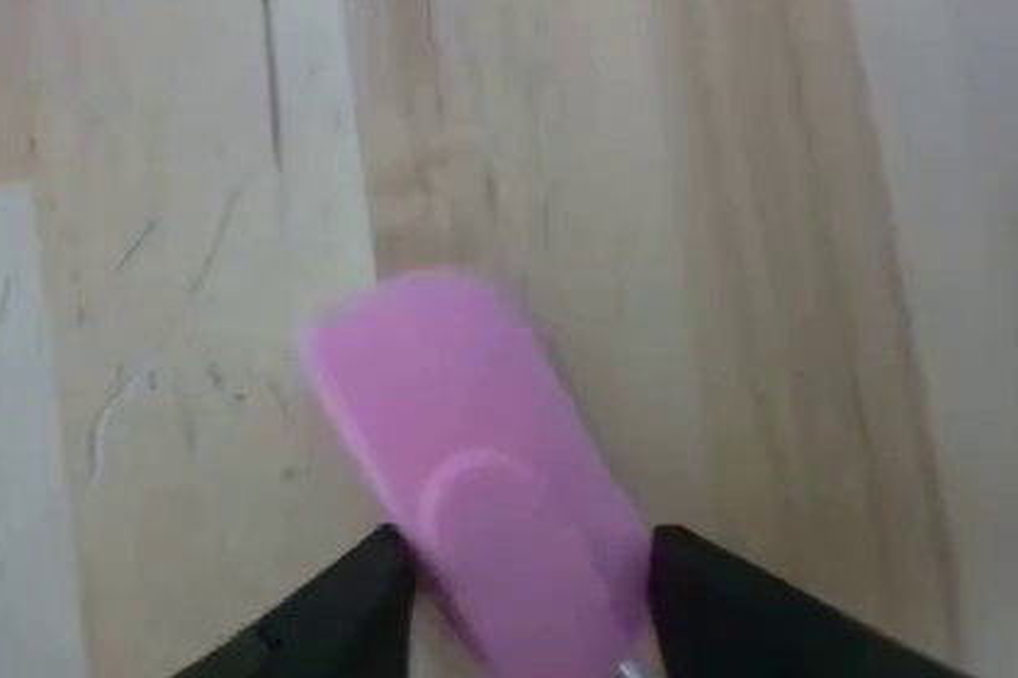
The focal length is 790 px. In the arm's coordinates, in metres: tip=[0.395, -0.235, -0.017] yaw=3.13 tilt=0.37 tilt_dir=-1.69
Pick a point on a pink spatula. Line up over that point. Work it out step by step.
Pink spatula: pixel (467, 477)
Going straight down, the gripper lands at: (534, 559)
Offset right in the picture ≈ -0.009 m
Offset up in the picture ≈ 0.012 m
Picture right, in the arm's axes = (cos(yaw), sin(yaw)) = (cos(3.13), sin(3.13)) = (-1.000, 0.012)
Picture up, in the arm's axes = (-sin(yaw), cos(yaw)) = (-0.012, -1.000)
Move = offset right × picture right + offset up × picture up = -0.009 × (-1.000, 0.012) + 0.012 × (-0.012, -1.000) = (0.009, -0.012) m
Goal = tip + move = (0.395, -0.235) + (0.009, -0.012) = (0.404, -0.247) m
Length of the move = √(0.009² + (-0.012)²) = 0.015 m
Already lined up (within 0.02 m)? 0.015 < 0.02, so yes
